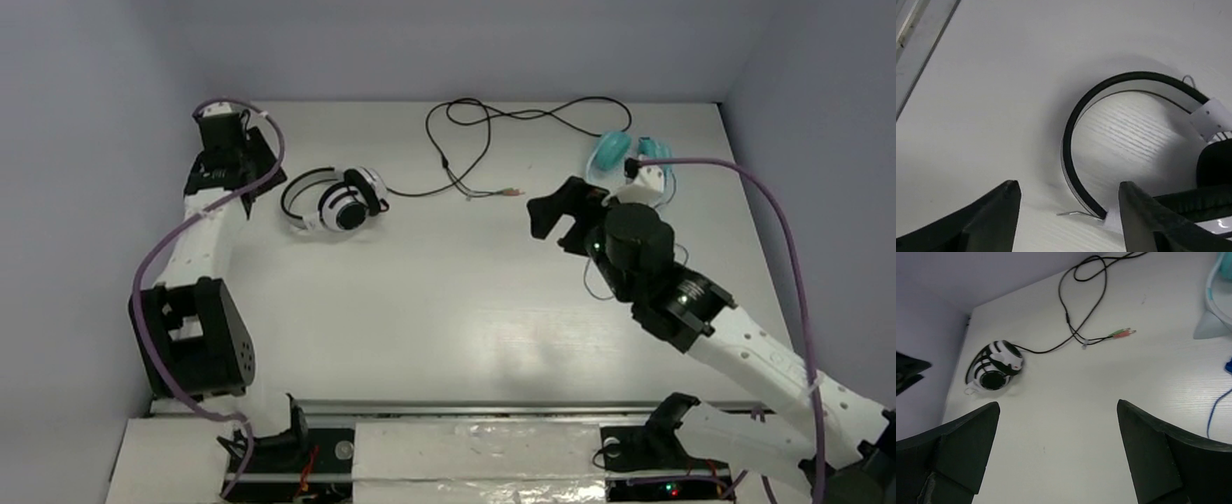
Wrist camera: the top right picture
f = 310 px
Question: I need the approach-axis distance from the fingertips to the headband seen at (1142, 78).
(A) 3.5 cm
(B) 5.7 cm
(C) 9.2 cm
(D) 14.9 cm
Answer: D

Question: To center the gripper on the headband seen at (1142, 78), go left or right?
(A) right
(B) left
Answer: A

